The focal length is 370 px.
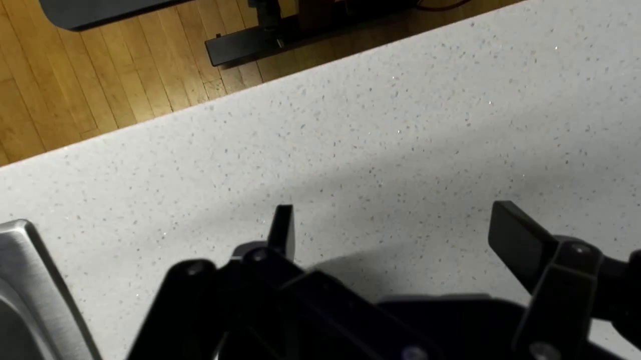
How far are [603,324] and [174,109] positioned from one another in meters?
1.12

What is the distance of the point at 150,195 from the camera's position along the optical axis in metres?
0.30

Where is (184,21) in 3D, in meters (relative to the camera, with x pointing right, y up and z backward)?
(-0.399, 0.461, -1.058)

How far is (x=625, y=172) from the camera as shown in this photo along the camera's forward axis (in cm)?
31.0

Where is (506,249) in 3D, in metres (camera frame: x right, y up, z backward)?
(0.074, -0.028, -0.149)

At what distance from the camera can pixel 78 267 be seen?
30.6 cm

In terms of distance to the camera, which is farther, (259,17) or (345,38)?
(345,38)

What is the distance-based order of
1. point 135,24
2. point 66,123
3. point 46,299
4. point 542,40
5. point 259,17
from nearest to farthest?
1. point 542,40
2. point 46,299
3. point 259,17
4. point 135,24
5. point 66,123

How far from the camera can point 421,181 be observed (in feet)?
1.00

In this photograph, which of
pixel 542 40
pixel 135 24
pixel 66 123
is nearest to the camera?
pixel 542 40

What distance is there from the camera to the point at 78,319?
313 millimetres

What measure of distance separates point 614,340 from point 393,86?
0.31 meters

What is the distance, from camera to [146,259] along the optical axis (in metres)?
0.31

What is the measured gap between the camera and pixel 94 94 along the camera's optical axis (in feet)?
3.62

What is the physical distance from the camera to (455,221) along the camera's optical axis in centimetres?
31.1

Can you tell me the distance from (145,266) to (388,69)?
256 millimetres

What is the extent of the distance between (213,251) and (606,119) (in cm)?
34.1

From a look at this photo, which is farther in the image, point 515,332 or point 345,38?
point 345,38

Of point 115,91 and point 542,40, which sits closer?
point 542,40

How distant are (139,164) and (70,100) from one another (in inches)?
41.07

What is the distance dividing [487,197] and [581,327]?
0.24m

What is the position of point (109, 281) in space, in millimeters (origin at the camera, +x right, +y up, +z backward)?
(-179, -84, -309)

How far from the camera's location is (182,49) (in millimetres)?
1078
